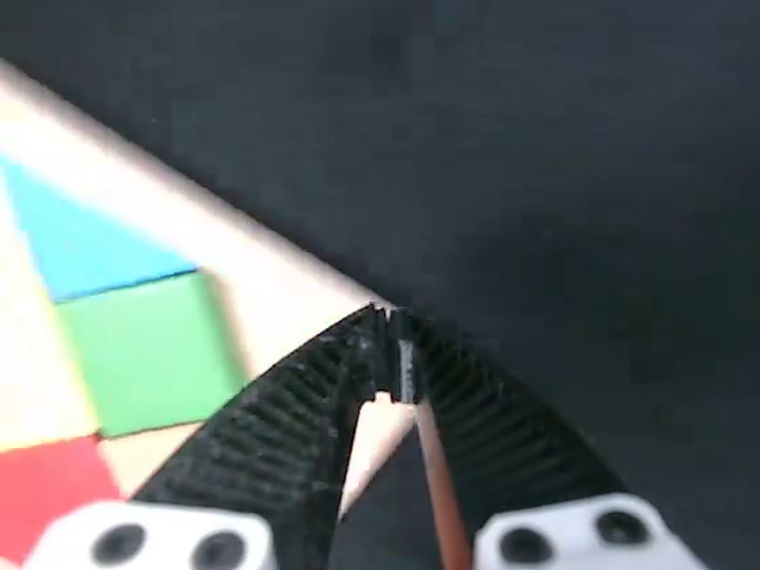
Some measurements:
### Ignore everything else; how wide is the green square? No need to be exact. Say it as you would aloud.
four centimetres

